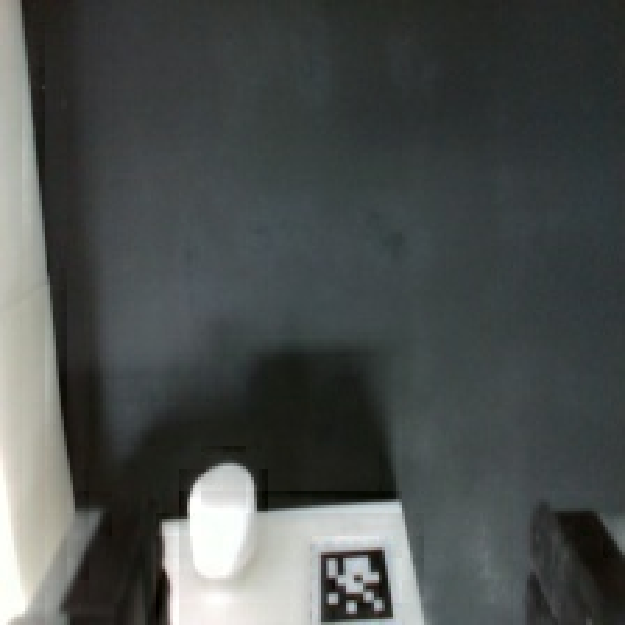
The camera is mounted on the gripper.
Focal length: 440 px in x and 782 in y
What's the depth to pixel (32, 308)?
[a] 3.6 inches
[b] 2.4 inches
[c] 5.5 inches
c
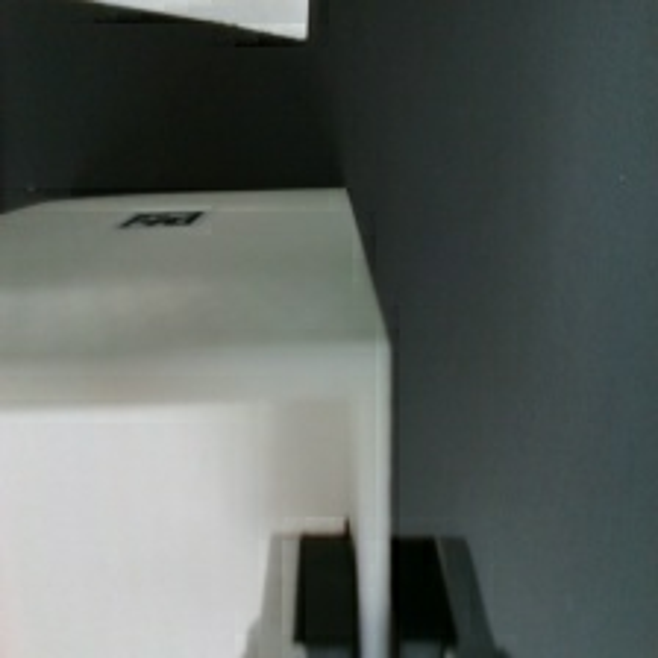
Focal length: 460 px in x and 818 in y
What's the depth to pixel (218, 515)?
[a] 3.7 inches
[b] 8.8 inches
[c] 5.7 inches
c
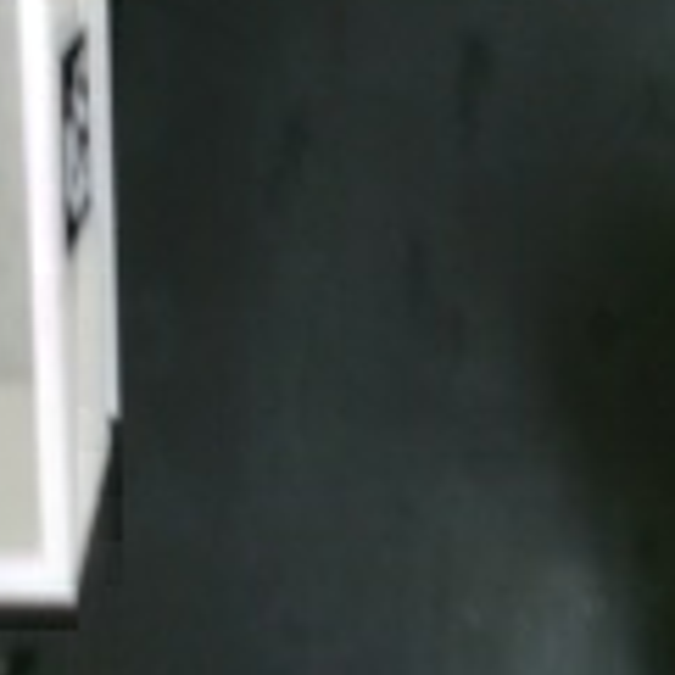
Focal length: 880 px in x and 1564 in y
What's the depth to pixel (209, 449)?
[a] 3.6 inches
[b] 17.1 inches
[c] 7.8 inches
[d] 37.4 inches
c
